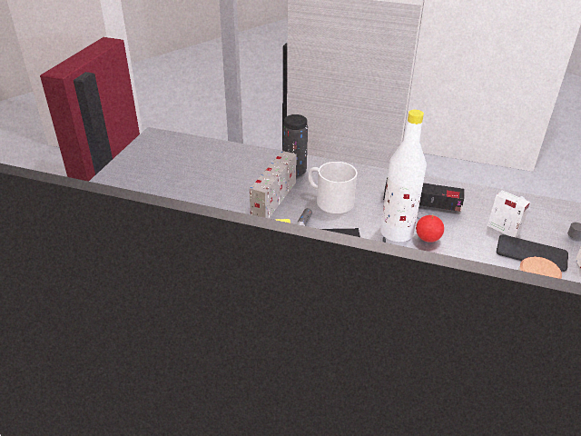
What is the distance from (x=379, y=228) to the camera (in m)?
1.313

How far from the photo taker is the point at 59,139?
92.91 inches

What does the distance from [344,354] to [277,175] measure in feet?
2.043

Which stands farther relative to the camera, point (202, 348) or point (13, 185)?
point (202, 348)

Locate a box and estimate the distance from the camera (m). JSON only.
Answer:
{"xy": [508, 213], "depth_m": 1.269}

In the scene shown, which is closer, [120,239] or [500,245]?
[120,239]

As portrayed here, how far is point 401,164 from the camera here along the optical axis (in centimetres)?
116.4

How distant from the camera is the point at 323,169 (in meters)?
1.369

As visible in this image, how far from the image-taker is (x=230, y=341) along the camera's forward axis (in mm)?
847

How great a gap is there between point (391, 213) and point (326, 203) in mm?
177

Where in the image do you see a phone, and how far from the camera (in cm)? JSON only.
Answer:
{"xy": [531, 249], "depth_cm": 124.7}

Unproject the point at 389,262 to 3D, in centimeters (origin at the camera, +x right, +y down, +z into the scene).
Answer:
(11.6, 5.2, 66.2)

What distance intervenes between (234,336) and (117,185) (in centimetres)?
74.7

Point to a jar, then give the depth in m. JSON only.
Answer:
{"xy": [296, 140], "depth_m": 1.409}

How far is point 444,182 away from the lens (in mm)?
1470

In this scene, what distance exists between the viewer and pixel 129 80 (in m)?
2.608

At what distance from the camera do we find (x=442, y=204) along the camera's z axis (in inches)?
53.90

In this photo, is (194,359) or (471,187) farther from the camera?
(471,187)

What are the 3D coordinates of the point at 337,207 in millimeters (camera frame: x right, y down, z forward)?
(111, -25, 1346)

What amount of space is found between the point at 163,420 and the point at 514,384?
0.638 meters
